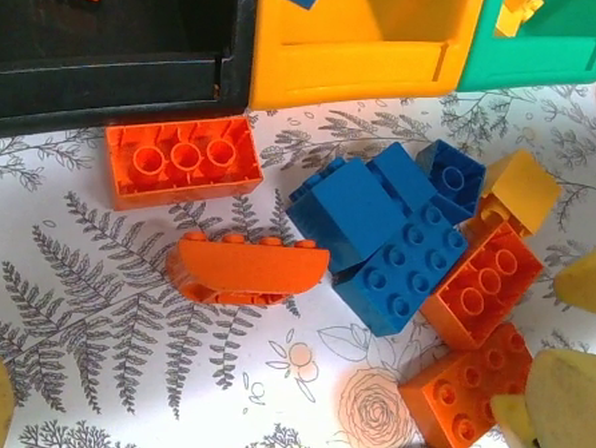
[INFO] the black bin at x=94, y=86 camera range (mm): 193
[INFO] estimated depth of pixel x=38, y=72 (mm): 180
[INFO] pixel x=305, y=411 distance to camera (mm): 230
[INFO] camera depth of pixel x=421, y=68 (mm): 265
[INFO] depth of pixel x=409, y=206 (mm): 244
